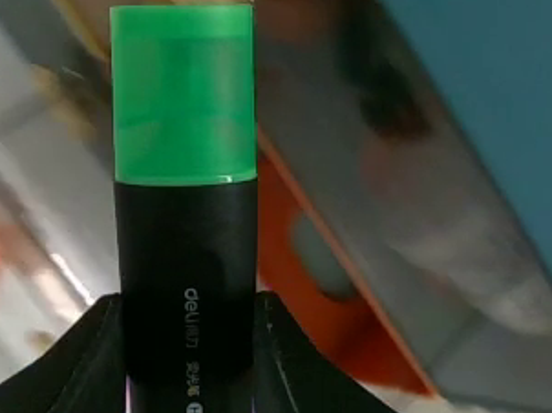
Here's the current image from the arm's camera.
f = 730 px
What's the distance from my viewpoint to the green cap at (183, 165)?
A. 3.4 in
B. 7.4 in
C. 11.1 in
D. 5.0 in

D.

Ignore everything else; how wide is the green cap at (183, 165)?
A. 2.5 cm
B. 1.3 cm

A.

